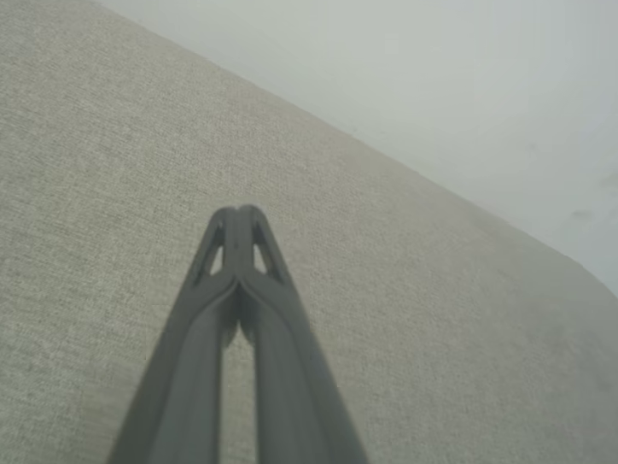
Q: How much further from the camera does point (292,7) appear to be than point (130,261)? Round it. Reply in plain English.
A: Relative to point (130,261), point (292,7) is further back by 34 centimeters.
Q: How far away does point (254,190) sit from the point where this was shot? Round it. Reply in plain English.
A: Along the camera's viewing axis, point (254,190) is 29 centimeters out.
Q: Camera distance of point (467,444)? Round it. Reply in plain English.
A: As far as I can tell, point (467,444) is 26 centimeters from the camera.
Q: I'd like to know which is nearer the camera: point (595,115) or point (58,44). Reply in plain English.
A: Of point (595,115) and point (58,44), the lower depth value goes to point (58,44).
